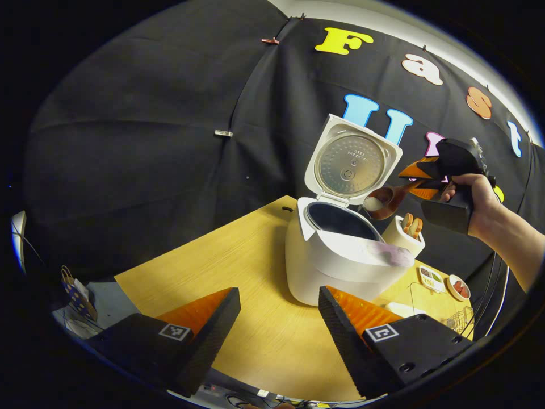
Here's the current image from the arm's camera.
Work out how far the spot at (239, 78) is from the camera's viewpoint. (Unit: cm) No need to be exact. Answer in JSON.
=> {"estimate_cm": 68}
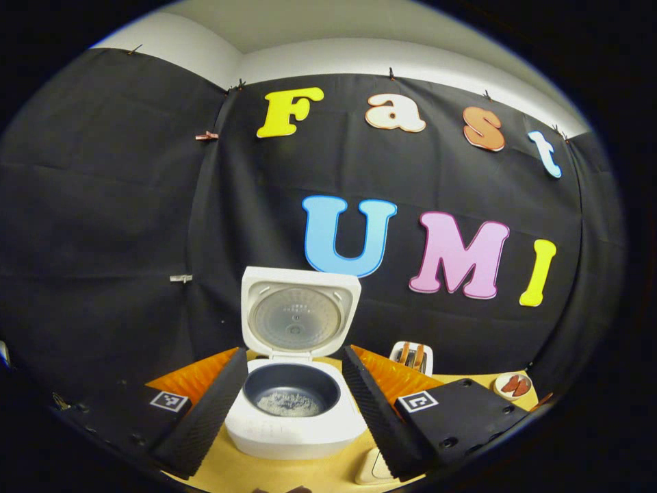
Work out how far the spot at (207, 187) is from the camera's viewpoint. (Unit: cm) No need to be exact. Answer in JSON.
=> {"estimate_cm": 83}
